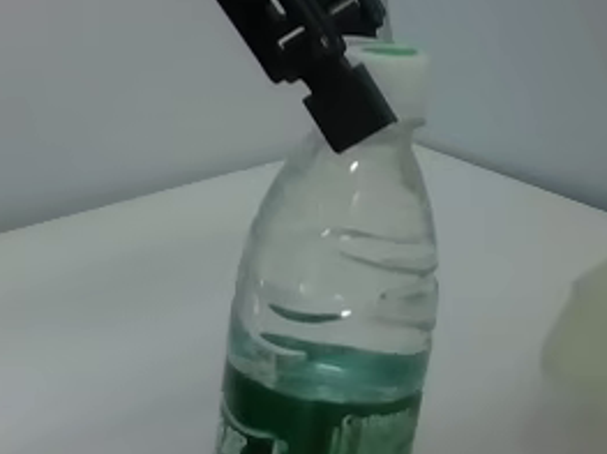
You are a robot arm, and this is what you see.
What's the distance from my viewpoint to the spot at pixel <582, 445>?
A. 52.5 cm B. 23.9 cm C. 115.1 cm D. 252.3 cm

A.

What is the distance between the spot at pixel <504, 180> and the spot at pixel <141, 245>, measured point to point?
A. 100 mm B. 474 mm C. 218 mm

C.

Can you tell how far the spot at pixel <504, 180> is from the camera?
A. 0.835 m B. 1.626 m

A.

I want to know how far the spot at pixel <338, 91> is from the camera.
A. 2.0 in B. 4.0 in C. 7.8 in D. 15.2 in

D.

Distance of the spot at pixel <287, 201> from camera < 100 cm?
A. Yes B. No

A.

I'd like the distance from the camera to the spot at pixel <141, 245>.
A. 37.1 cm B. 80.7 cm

B.

